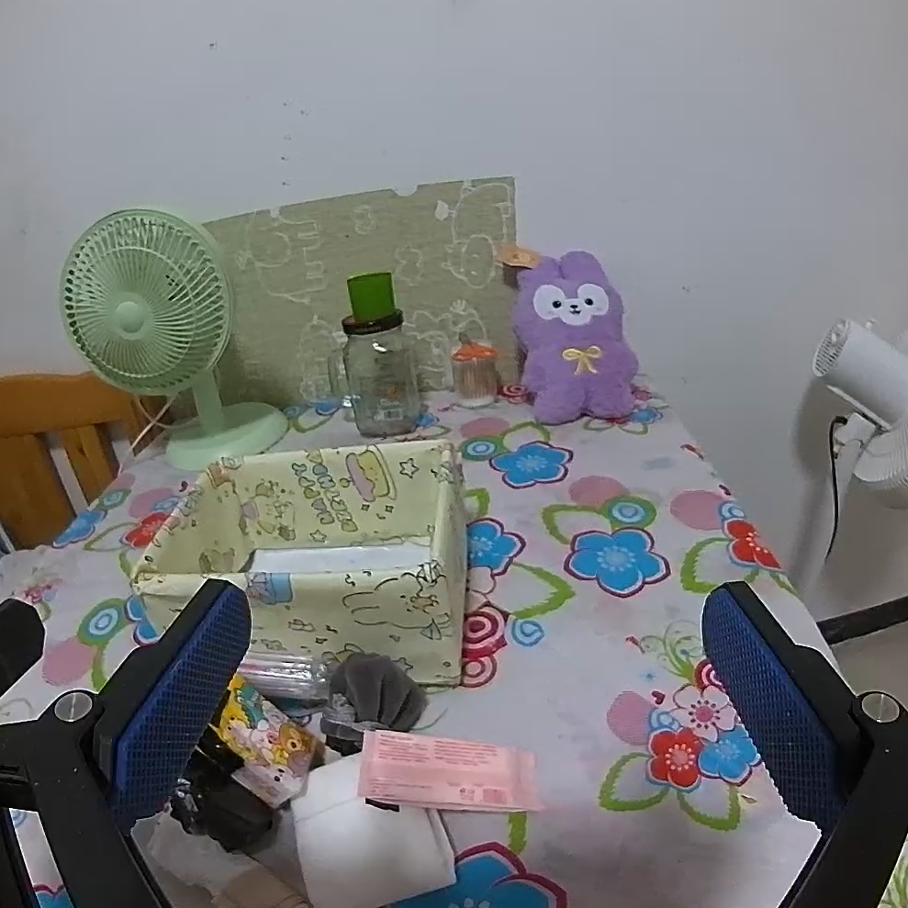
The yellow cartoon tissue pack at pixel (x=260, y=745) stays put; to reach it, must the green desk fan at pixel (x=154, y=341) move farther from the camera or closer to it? closer
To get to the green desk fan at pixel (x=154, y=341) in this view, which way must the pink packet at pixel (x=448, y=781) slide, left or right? left
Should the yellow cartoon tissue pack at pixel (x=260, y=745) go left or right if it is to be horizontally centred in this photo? right
